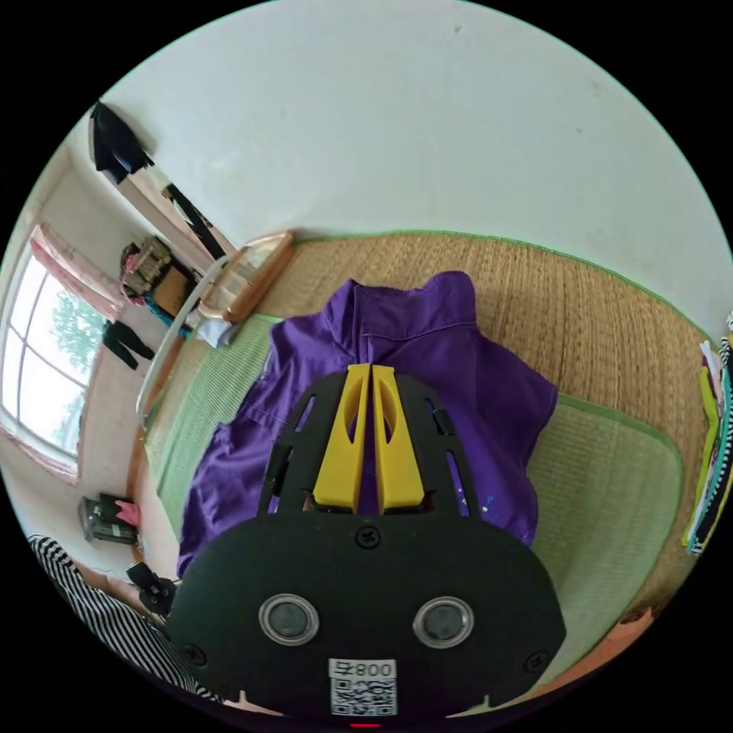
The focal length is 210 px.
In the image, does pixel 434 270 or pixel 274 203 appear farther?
pixel 274 203

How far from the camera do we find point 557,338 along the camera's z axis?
25.0cm

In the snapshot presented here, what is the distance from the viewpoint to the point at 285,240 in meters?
0.584

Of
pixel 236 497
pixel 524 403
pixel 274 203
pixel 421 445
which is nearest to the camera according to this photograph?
pixel 421 445

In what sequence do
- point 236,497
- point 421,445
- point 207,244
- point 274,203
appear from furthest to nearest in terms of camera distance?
1. point 207,244
2. point 274,203
3. point 236,497
4. point 421,445

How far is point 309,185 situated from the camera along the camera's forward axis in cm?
42.7

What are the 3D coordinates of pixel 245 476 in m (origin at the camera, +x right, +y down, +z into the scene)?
(-0.238, 0.198, 0.337)

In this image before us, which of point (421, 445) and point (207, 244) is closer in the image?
point (421, 445)

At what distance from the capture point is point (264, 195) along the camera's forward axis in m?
0.498

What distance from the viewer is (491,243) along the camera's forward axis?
0.355m

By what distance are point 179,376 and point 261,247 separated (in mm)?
618

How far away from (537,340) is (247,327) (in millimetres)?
688

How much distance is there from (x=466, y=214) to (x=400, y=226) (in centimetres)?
16.8

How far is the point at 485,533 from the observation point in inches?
1.71

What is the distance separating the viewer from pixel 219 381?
0.524 m

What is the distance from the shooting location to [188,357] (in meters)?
0.693

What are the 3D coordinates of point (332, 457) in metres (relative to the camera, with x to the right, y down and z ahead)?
(-0.013, 0.030, 0.070)

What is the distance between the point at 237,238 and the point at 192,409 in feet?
2.665

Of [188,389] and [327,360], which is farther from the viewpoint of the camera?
[188,389]

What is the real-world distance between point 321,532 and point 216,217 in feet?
4.003

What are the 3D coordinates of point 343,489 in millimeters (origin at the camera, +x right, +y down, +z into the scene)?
(-9, 37, 62)

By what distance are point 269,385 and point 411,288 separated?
343mm

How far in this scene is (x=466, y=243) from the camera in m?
0.376
